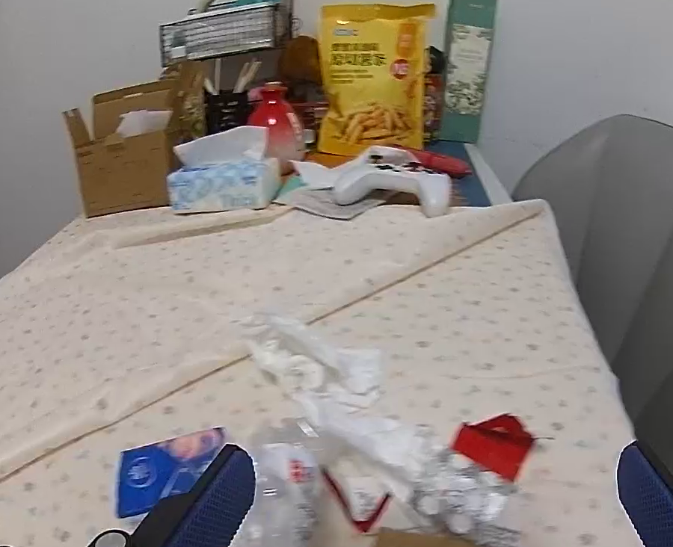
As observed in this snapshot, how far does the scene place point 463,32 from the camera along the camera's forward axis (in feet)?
2.732

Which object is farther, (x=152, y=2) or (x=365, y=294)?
(x=152, y=2)

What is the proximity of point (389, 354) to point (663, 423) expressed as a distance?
16.43 inches

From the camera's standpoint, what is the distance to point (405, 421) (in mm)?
289

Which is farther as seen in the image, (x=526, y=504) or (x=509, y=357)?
(x=509, y=357)

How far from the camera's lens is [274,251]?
1.619 feet

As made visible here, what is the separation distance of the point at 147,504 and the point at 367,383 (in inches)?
6.61

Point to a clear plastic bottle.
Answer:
(285,507)

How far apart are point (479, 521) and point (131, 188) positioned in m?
0.642

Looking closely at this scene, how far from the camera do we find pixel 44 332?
0.402 m

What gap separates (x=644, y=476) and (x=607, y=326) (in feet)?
2.033

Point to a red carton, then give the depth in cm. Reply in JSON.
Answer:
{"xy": [494, 443], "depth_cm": 23.9}

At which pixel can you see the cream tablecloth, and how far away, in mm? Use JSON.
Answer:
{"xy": [60, 320], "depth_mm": 418}

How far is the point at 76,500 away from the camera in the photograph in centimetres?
24.0

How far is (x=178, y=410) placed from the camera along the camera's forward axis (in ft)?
1.011

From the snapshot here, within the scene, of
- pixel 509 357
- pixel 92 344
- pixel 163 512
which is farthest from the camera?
pixel 92 344

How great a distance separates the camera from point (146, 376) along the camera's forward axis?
1.052 feet

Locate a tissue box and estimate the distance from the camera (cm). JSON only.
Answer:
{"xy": [221, 185], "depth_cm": 58.9}

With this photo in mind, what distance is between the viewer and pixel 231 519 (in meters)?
0.094

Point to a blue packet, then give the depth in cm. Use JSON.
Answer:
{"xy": [161, 477], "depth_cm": 23.3}

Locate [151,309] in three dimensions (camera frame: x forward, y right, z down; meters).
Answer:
(0.421, -0.181, 0.031)

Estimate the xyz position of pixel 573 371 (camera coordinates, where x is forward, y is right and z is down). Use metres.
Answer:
(0.317, 0.183, 0.075)
